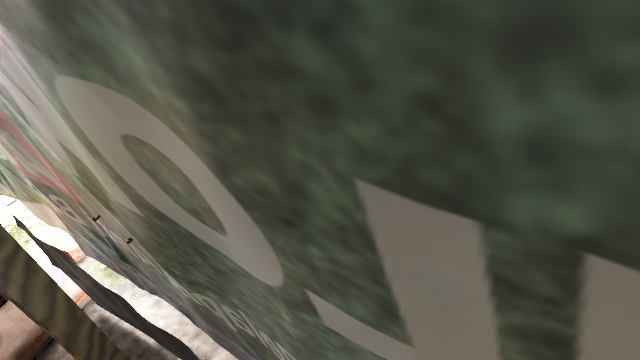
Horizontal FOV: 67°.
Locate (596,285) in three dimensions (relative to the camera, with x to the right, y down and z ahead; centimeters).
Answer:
(9.1, 3.5, 16.0)

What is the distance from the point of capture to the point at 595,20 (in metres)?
0.102

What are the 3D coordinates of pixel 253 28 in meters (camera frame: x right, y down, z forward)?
(-0.022, -0.049, 0.157)

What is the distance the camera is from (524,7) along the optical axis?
108 mm

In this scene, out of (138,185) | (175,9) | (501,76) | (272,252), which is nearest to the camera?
(501,76)

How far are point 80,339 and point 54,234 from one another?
2.557 feet

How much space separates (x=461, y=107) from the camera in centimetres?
13.7

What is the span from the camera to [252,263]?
0.353 meters

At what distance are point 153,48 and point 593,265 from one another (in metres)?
0.177

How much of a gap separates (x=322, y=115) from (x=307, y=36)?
0.032 meters

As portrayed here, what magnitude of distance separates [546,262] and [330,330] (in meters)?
0.208

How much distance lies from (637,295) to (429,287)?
0.273ft

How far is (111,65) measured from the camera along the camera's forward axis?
239 millimetres

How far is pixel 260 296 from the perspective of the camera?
41.8 centimetres

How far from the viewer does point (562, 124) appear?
0.124m

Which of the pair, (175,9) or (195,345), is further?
(195,345)

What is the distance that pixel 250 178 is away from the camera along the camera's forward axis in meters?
0.236

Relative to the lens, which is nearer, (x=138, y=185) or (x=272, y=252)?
(x=272, y=252)

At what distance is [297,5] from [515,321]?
0.511 ft

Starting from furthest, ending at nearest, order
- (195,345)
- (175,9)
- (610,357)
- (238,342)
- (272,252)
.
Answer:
(195,345) → (238,342) → (272,252) → (610,357) → (175,9)

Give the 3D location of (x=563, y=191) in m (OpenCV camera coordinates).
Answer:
(0.070, 0.003, 0.138)

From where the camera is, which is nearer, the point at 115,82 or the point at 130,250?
the point at 115,82

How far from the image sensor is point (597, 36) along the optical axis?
104 mm
